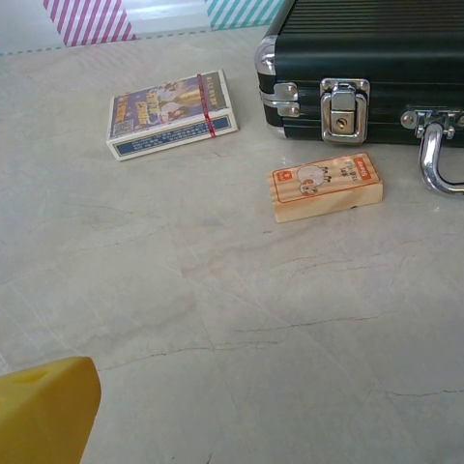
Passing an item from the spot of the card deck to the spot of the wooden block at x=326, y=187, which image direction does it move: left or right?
right
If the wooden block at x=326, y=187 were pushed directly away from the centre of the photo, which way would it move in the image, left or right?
right
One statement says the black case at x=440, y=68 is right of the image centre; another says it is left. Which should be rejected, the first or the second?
the second
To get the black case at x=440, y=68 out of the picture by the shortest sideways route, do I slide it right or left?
right
